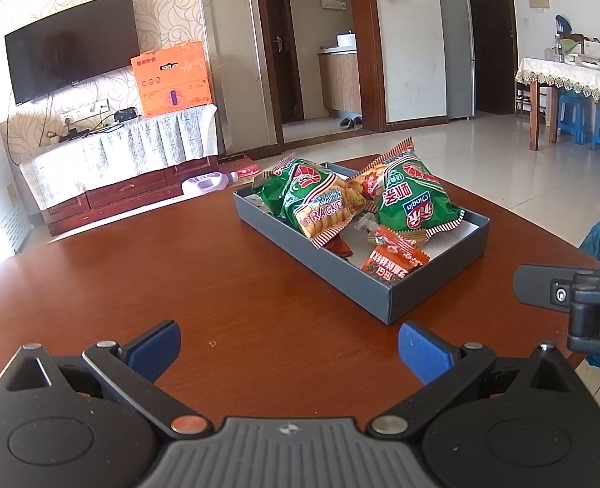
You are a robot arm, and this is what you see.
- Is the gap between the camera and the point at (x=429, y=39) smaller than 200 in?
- Yes.
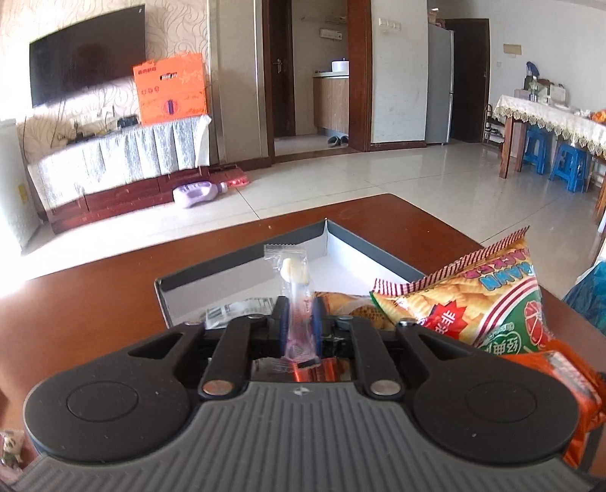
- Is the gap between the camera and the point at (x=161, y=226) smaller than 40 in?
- No.
